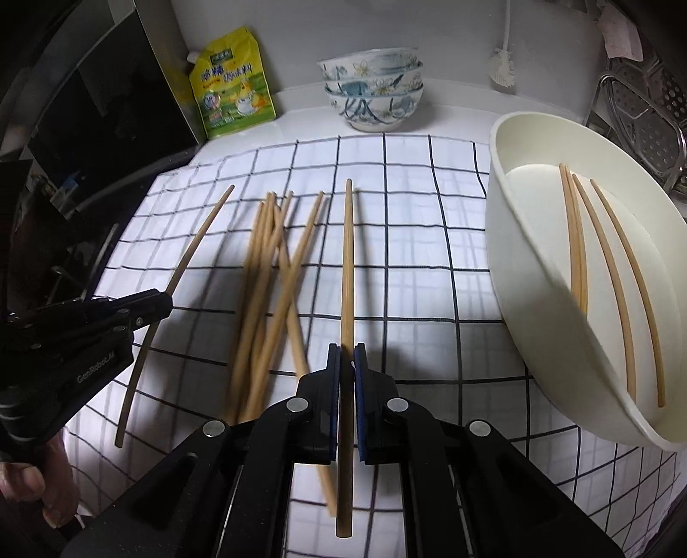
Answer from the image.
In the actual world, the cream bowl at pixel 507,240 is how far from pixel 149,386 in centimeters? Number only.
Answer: 26.2
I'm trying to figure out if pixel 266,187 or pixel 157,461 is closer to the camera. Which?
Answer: pixel 157,461
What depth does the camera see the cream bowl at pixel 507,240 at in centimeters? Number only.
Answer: 11.2
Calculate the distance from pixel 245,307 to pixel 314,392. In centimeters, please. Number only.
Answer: 11.5
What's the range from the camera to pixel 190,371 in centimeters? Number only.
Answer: 16.3
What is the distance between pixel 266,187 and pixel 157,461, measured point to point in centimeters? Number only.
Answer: 26.5
